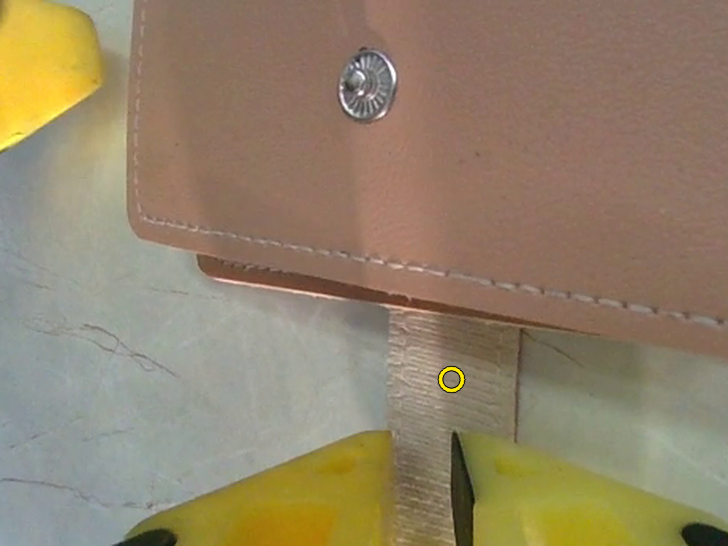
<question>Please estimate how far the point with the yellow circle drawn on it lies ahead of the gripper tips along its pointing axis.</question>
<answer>0.008 metres</answer>
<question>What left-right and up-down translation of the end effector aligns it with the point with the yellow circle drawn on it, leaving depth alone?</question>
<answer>0.004 metres right and 0.010 metres up</answer>
